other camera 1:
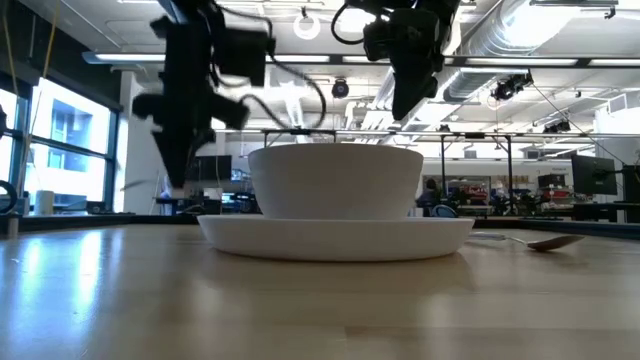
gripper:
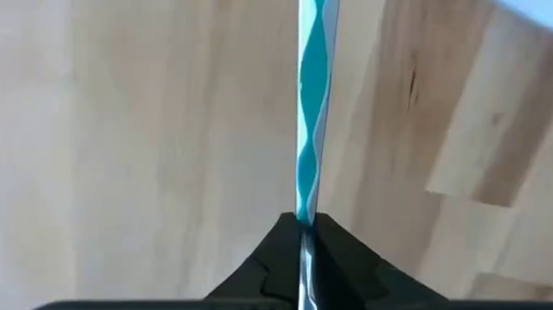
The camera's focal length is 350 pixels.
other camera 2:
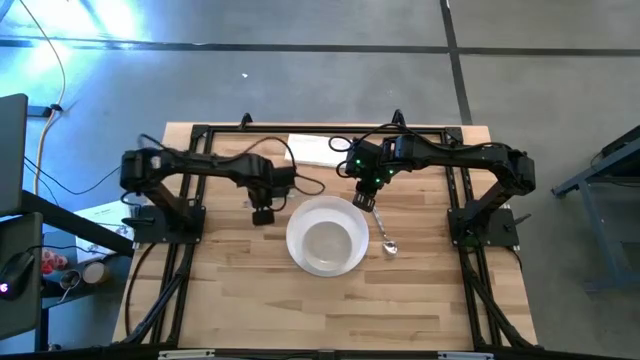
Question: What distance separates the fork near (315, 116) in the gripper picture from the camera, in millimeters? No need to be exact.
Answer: The camera is 85 millimetres from the fork near (315, 116) in the gripper picture.

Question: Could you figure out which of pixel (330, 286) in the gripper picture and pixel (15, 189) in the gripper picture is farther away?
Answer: Pixel (15, 189) in the gripper picture is further.

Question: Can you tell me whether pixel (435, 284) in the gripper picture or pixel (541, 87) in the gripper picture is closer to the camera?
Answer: That's pixel (541, 87) in the gripper picture.

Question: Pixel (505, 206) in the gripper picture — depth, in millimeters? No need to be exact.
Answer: Roughly 171 millimetres from the viewpoint.

